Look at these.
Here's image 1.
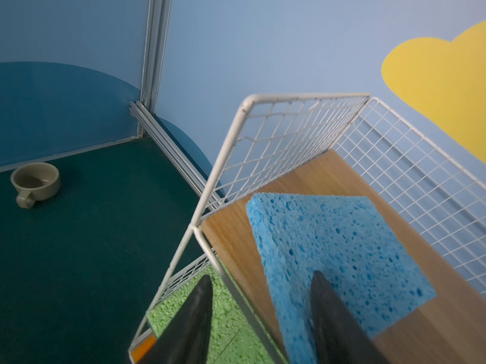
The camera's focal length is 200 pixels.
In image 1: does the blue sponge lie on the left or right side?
right
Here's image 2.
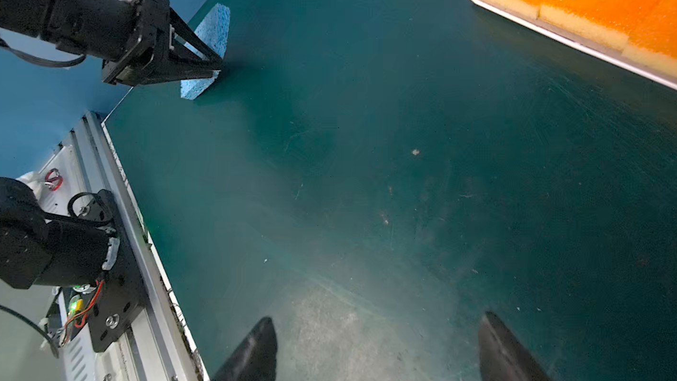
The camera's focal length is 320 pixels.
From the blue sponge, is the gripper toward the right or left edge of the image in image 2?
right
